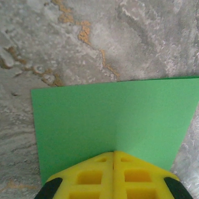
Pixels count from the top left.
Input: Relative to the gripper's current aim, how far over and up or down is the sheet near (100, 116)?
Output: left: 0.6 cm / up: 3.3 cm
